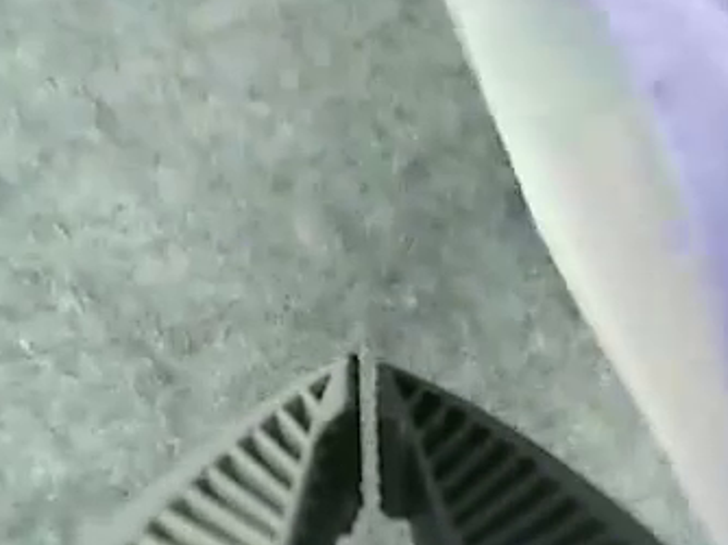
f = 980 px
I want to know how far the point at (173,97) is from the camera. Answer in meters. Looks like 0.269 meters.
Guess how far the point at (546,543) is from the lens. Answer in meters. 0.098 meters, roughly.
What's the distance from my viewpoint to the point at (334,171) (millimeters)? Roughly 269 millimeters from the viewpoint.
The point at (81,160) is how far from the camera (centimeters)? I'd estimate 26.2 centimeters.
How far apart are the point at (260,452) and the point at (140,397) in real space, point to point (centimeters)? Around 14.3 centimeters, point to point.
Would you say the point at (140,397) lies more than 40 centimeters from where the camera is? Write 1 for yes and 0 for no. 0
